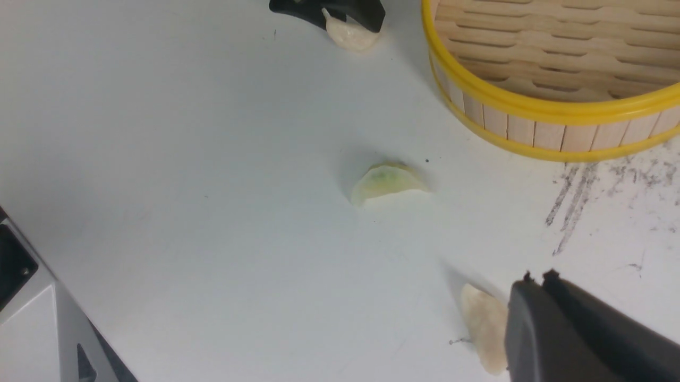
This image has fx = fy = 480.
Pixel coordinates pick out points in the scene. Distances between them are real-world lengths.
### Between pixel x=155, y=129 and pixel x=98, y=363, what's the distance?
roughly 256 mm

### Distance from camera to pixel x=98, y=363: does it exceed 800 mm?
No.

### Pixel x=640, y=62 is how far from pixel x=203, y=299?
About 371 mm.

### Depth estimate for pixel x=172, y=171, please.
Approximately 457 mm.

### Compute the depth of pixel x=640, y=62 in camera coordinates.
Maybe 332 mm.

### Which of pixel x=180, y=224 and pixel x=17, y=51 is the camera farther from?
pixel x=17, y=51

